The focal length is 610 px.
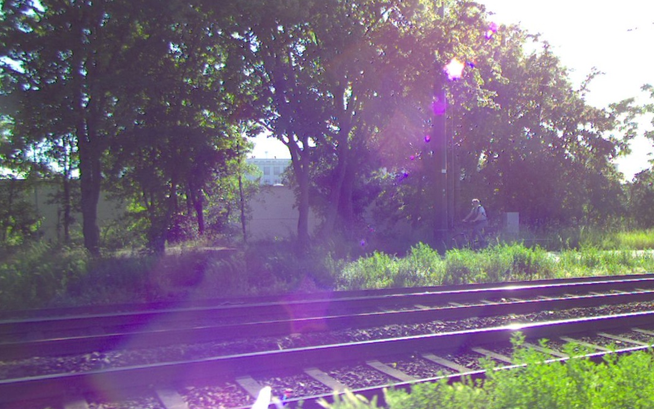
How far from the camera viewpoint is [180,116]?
61.0 feet

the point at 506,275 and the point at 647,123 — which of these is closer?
the point at 506,275

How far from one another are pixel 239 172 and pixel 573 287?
65.8 ft

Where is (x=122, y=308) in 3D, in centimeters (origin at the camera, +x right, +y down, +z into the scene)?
(-266, 131, 829)

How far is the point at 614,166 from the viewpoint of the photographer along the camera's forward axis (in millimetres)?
34716

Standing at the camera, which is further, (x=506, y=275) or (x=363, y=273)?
(x=506, y=275)

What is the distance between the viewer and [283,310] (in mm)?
8741

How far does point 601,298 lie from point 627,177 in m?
28.6

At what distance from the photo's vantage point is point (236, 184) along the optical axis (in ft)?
93.8

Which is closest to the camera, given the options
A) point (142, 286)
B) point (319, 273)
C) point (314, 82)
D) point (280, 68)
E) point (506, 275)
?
point (142, 286)

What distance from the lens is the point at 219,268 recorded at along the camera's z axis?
399 inches

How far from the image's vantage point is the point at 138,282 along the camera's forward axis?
9.49 meters

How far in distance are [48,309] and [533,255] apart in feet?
32.0

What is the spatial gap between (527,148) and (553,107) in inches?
107

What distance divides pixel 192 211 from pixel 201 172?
10.2 meters

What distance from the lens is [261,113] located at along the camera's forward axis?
17.0 m

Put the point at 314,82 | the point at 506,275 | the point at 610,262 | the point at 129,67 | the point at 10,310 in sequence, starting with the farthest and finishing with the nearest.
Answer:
the point at 314,82 > the point at 129,67 > the point at 610,262 > the point at 506,275 > the point at 10,310

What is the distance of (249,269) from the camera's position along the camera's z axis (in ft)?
33.9

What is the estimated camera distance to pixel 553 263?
13.2 meters

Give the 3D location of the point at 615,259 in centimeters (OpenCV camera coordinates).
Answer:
(689, 126, 1403)

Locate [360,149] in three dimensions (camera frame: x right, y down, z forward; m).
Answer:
(1.34, -2.08, 23.94)

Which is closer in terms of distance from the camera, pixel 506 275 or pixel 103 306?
pixel 103 306

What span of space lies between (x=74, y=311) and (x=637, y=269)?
11800 mm
